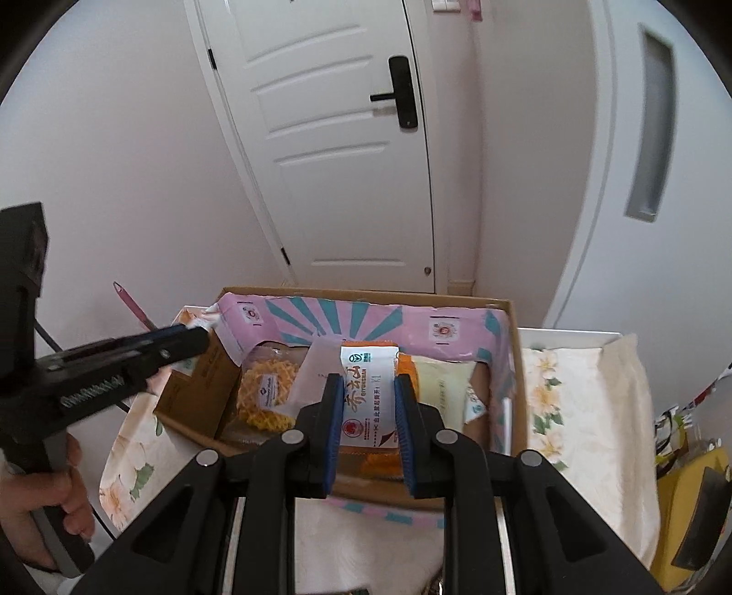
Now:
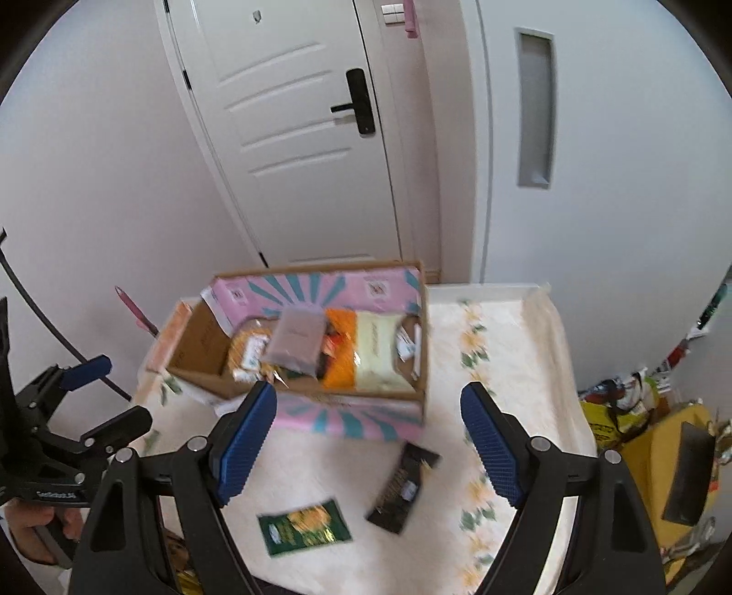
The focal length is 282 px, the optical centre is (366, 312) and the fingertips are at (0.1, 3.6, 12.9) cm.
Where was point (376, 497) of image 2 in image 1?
[420, 589]
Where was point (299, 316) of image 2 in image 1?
[333, 353]
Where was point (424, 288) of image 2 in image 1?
[516, 339]
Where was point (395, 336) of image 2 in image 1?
[465, 394]
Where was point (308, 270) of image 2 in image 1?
[351, 296]
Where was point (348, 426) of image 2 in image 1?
[391, 506]
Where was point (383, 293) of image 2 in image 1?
[449, 335]
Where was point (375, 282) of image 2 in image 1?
[443, 321]
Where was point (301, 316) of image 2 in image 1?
[337, 354]
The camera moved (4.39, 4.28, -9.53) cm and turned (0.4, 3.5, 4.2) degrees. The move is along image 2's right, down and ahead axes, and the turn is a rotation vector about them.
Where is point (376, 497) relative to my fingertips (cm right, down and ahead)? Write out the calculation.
Match in image 1: (420, 589)
Lens distortion: too large to triangulate
Depth ≈ 24.8 cm
Right of the camera ≈ 1.1 cm
Down from the camera ≈ 19.3 cm
From the fingertips = (right, down, depth) - fingertips = (1.1, 19.3, 24.8) - (0.1, 3.6, 12.9) = (1.0, 15.7, 11.9) cm
Is that point where the fingertips would close? no
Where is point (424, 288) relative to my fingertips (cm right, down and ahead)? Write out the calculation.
Match in image 1: (516, 339)
Lens distortion: too large to triangulate
Depth ≈ 28.9 cm
Right of the camera = (x - centre x) · depth / focal length = (424 - 366) · 28.9 / 282 = 5.9 cm
Down from the camera = (y - centre y) · depth / focal length = (288 - 312) · 28.9 / 282 = -2.5 cm
From the fingertips = (right, down, depth) - fingertips = (5.9, -2.5, 28.9) - (0.1, 3.6, 12.9) = (5.8, -6.1, 16.0) cm
Is that point where the fingertips would close? no
